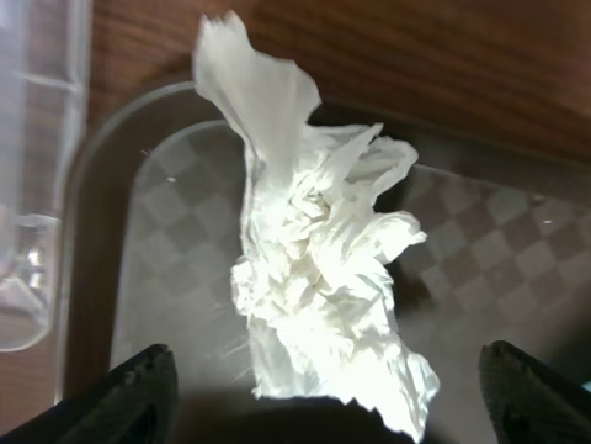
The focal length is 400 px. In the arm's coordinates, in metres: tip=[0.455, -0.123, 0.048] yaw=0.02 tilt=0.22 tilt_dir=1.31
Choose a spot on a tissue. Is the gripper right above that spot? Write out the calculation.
Tissue: pixel (313, 296)
Spot straight below the gripper: (316, 308)
Offset right in the image ≈ -0.001 m
Offset up in the image ≈ 0.004 m
Image right, in the arm's axes = (cos(yaw), sin(yaw)) = (cos(0.02), sin(0.02)) = (1.000, 0.020)
Image up, in the arm's axes = (-sin(yaw), cos(yaw)) = (-0.020, 1.000)
Move = offset right × image right + offset up × image up = -0.001 × (1.000, 0.020) + 0.004 × (-0.020, 1.000) = (-0.001, 0.004) m
New position = tip + move = (0.455, -0.123) + (-0.001, 0.004) = (0.454, -0.119) m
Distance to move = √((-0.001)² + 0.004²) = 0.004 m
Lined up (within 0.02 m)? 0.004 < 0.02, so yes
